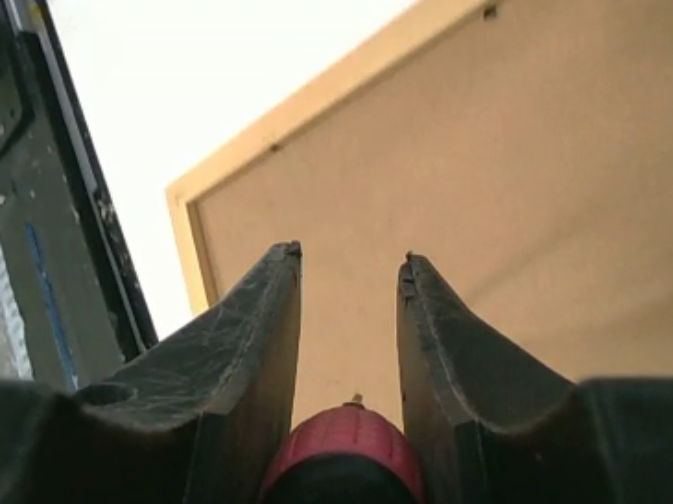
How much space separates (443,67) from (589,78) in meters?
0.058

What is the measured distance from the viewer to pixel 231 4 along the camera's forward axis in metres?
0.354

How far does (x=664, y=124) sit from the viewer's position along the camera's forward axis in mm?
210

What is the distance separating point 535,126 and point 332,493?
0.590ft

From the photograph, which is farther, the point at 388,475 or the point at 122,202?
the point at 122,202

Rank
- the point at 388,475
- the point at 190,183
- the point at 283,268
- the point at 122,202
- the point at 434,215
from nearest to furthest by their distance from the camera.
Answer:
the point at 388,475 → the point at 283,268 → the point at 434,215 → the point at 190,183 → the point at 122,202

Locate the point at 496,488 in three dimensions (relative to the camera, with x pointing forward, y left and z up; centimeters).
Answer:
(5.3, -1.2, -1.7)

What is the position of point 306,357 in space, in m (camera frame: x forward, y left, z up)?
(0.319, 0.013, -0.045)

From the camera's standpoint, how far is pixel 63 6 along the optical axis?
1.563ft

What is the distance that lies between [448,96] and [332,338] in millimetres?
112

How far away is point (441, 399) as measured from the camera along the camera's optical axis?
0.256 feet

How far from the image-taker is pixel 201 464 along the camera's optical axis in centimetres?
6.3

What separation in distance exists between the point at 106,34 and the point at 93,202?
4.20 inches

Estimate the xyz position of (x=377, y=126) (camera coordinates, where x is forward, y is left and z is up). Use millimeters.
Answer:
(286, -16, 50)

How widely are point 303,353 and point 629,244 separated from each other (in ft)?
0.498

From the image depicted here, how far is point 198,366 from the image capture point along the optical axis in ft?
0.288

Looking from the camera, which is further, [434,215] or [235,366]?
[434,215]

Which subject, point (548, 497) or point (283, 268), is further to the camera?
point (283, 268)

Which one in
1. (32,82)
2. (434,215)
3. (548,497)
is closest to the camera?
(548,497)

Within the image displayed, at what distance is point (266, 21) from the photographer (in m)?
0.336

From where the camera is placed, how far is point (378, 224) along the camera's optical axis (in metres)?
0.288

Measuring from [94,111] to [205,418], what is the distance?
0.422m

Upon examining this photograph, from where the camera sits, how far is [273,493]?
8.9 cm
